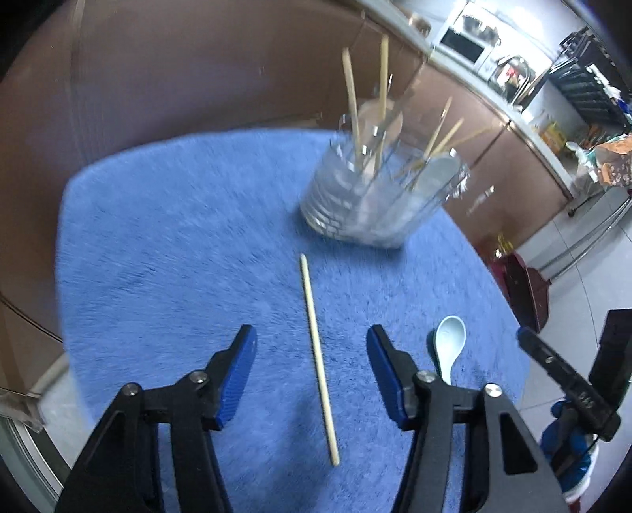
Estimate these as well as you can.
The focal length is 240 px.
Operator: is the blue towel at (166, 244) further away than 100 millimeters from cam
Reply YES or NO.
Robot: YES
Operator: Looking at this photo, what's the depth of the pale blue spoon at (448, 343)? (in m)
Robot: The depth is 0.233 meters.
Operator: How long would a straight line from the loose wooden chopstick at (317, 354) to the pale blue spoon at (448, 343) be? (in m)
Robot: Best guess: 0.156 meters.
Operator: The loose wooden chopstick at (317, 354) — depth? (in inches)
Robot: The depth is 7.6 inches.
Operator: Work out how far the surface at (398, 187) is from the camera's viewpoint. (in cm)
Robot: It's 20.4 centimeters away.
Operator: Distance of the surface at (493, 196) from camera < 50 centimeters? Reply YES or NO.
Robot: NO
